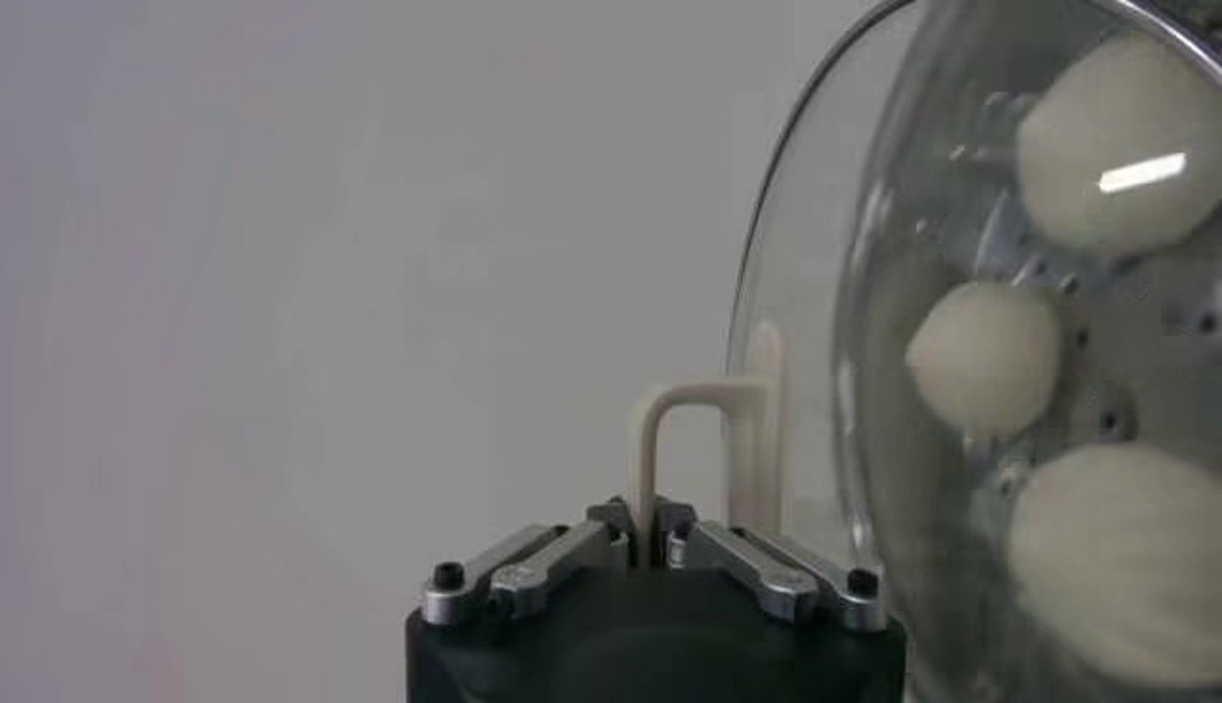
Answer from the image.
Q: For a 11 cm opening, is the baozi narrow enough?
A: Yes
Q: Work out how far the baozi is from the camera's viewpoint. Answer in centimetres.
A: 27.5 cm or so.
